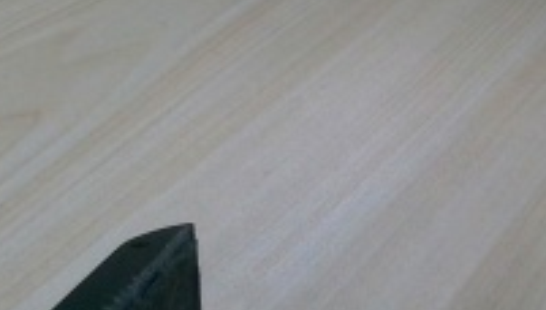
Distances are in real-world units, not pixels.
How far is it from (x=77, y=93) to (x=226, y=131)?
4.9cm

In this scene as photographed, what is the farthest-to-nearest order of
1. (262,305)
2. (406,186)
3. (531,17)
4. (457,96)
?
(531,17) > (457,96) > (406,186) > (262,305)

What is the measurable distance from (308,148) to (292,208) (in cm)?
2.2

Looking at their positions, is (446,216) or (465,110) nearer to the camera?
(446,216)

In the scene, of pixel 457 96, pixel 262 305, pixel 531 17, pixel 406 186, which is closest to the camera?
pixel 262 305

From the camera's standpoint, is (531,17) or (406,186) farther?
(531,17)

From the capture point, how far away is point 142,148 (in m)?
0.18

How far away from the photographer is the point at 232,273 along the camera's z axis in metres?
0.15

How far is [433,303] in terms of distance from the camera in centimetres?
14.7

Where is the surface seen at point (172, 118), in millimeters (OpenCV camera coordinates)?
(-30, -11, 190)

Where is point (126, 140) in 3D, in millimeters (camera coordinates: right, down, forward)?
(-42, -4, 185)

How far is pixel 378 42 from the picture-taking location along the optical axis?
211 mm

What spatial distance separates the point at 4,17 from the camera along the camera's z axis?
0.22 metres

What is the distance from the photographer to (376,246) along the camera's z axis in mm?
159

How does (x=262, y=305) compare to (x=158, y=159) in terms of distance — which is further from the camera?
(x=158, y=159)

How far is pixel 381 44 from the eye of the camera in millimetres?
210

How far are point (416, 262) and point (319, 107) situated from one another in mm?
62

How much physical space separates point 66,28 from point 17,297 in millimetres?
100

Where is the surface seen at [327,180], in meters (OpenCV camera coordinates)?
(0.016, 0.008, 0.173)

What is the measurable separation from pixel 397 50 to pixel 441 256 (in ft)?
0.27

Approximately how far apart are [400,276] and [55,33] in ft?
0.47

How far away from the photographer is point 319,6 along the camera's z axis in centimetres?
22.3

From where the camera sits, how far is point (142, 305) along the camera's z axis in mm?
76
